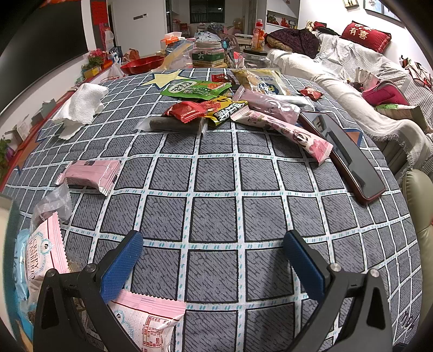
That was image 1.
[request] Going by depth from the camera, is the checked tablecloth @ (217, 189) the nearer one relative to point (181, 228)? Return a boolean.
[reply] False
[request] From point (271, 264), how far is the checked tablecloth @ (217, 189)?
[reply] 8.5 cm.
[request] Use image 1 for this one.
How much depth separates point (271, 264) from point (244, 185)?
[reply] 4.8 cm.
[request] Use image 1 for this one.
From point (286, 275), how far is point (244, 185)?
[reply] 9.4 cm.
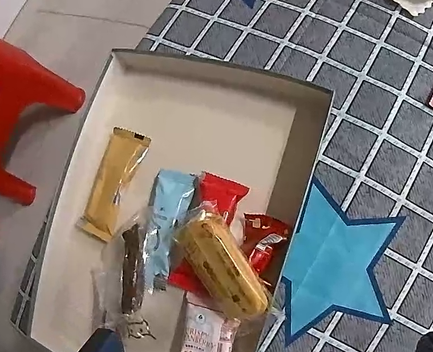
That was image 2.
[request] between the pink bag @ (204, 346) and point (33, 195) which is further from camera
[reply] Point (33, 195).
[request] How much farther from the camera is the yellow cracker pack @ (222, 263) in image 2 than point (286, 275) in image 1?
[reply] 13.3 cm.
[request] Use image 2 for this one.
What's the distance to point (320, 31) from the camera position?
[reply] 31.0 cm.
